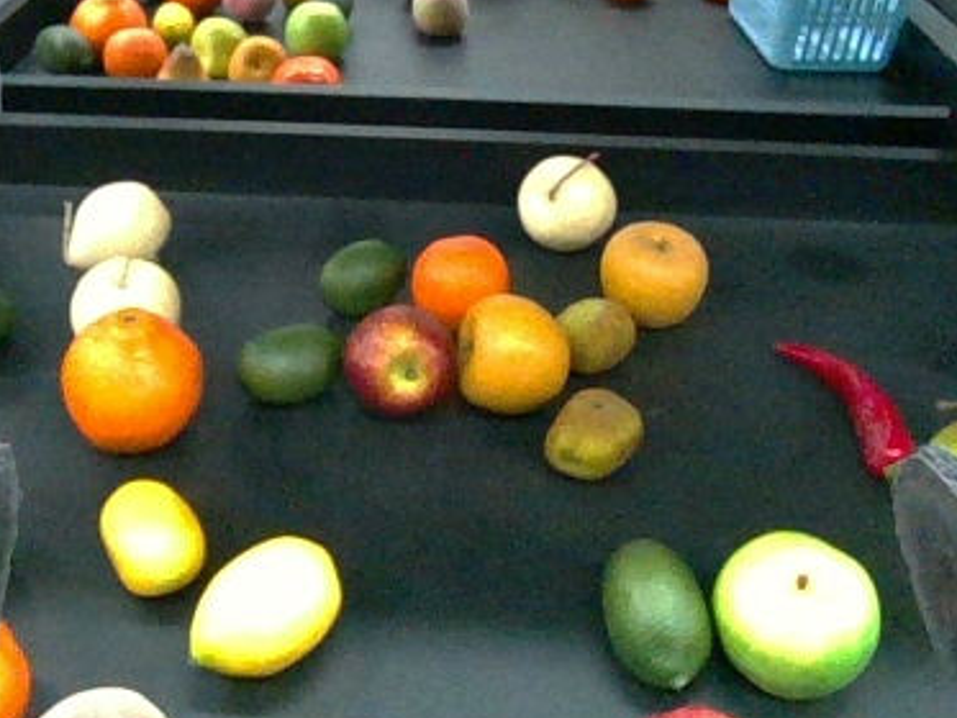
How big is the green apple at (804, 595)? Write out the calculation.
True span ≈ 8.9 cm
Opposite edges: (760, 685), (830, 545)
Span in the image = √((830 - 760)² + (685 - 545)²) = 157 px
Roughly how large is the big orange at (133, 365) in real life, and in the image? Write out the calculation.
True span ≈ 10.0 cm
Opposite edges: (133, 308), (133, 452)
Span in the image = 452 - 308 = 144 px
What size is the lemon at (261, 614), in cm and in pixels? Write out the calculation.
True span ≈ 8.8 cm
Opposite edges: (208, 668), (324, 552)
Span in the image = √((324 - 208)² + (668 - 552)²) = 164 px
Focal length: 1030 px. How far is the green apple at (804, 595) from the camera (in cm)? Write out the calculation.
Depth = focal length × true span / span in the image = 1030 × 8.9 / 157 = 58.4 cm
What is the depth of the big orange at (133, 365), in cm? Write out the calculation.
Depth = focal length × true span / span in the image = 1030 × 10.0 / 144 = 71.5 cm
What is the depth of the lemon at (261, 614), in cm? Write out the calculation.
Depth = focal length × true span / span in the image = 1030 × 8.8 / 164 = 55.3 cm
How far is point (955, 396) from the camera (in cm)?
79.8
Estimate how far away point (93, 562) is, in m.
0.65
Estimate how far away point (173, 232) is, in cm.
102.8
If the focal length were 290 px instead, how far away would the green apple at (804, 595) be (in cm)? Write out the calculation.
Depth = focal length × true span / span in the image = 290 × 8.9 / 157 = 16.4 cm
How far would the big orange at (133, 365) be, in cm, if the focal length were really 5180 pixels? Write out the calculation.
Depth = focal length × true span / span in the image = 5180 × 10.0 / 144 = 359.7 cm
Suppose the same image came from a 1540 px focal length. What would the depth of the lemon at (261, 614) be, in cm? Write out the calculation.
Depth = focal length × true span / span in the image = 1540 × 8.8 / 164 = 82.6 cm
